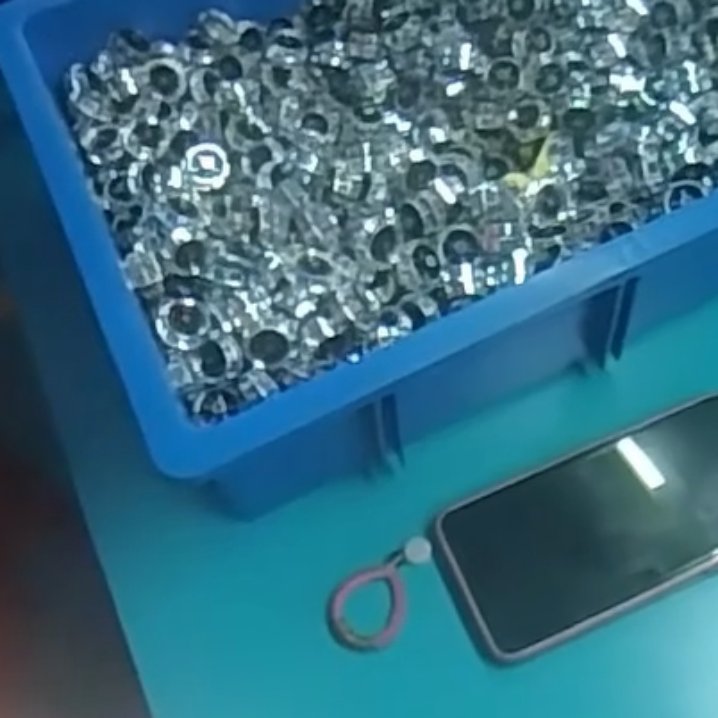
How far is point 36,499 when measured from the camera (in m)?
1.017

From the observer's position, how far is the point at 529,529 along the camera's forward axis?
0.528 meters

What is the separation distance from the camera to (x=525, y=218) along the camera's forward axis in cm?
55.4

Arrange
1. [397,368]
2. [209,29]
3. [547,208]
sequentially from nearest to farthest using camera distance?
[397,368], [547,208], [209,29]

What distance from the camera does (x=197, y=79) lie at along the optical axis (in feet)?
2.101

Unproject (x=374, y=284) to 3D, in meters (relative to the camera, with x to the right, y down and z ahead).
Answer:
(0.008, -0.037, 0.526)

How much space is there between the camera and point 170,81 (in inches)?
24.97

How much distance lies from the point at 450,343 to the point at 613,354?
132 millimetres

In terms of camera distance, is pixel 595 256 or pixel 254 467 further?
pixel 254 467

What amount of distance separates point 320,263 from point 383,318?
0.040 metres

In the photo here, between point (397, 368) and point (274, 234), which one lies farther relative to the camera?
point (274, 234)

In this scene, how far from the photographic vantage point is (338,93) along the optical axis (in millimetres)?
651

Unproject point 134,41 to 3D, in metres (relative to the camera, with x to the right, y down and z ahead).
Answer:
(-0.133, -0.189, 0.632)

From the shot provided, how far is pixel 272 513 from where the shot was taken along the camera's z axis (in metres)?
0.555

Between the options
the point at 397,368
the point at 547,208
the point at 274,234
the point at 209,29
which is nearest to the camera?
the point at 397,368

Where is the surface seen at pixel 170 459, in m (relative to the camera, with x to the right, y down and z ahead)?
(-0.077, 0.041, 0.456)

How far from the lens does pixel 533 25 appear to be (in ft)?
2.017

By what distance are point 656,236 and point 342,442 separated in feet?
0.630

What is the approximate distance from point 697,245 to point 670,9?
0.593ft

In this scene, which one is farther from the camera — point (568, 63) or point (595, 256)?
point (568, 63)

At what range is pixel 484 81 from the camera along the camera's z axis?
606mm

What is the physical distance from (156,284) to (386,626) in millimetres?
199

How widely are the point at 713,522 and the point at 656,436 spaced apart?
0.051 m
